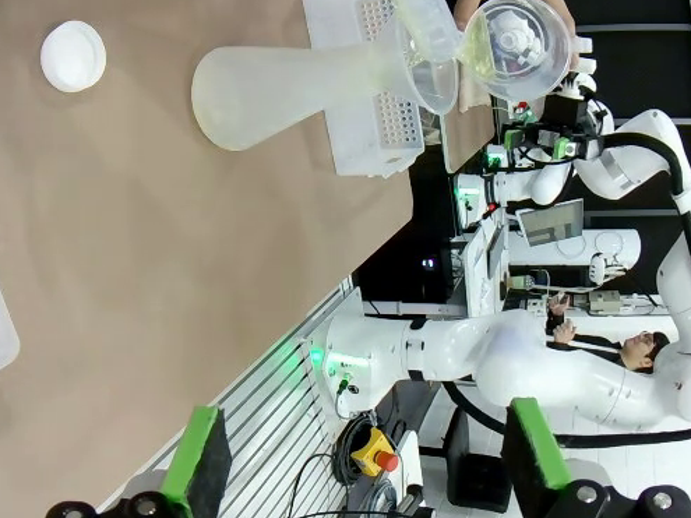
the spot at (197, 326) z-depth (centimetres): 44.2
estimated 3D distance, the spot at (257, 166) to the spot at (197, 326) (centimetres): 18.7
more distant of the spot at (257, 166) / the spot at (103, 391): spot at (257, 166)
